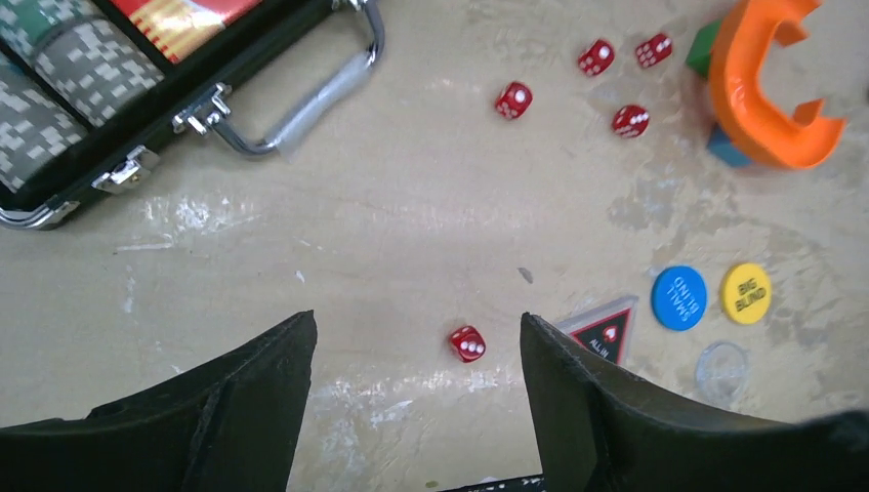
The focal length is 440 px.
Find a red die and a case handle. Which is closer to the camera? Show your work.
Red die: pixel (465, 340), depth ≈ 27.2 cm
Case handle: pixel (203, 117), depth ≈ 21.5 cm
Comparison: 21.5 < 27.2
Closer to the camera: case handle
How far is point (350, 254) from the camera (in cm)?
26.8
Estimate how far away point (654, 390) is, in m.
0.09
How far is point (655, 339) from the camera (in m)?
0.34
